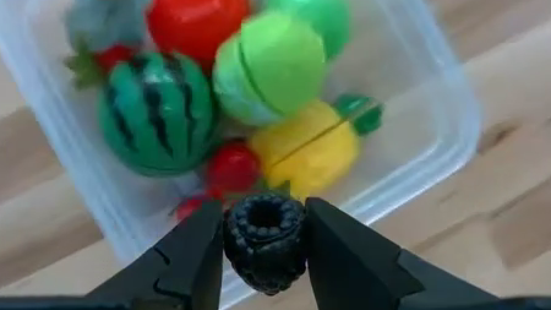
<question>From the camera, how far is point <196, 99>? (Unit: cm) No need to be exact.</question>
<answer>17 centimetres</answer>
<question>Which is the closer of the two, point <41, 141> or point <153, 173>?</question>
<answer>point <153, 173></answer>
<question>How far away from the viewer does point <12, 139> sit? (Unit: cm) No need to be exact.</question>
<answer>21 centimetres</answer>
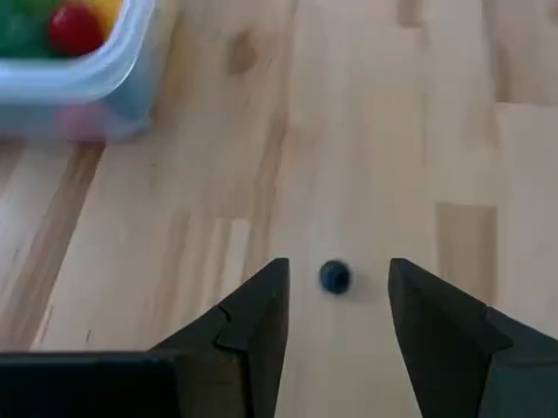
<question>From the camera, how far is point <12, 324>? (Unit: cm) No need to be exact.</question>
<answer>18 centimetres</answer>
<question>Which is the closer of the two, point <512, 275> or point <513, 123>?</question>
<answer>point <512, 275></answer>
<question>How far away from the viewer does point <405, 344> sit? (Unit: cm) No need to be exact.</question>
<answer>9 centimetres</answer>
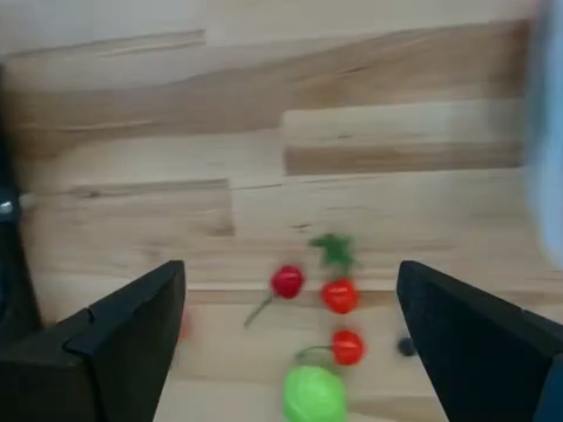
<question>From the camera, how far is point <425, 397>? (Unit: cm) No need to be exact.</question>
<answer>31 centimetres</answer>
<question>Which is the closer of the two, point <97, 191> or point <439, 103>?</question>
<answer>point <439, 103></answer>
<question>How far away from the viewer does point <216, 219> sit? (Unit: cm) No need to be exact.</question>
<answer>28 centimetres</answer>
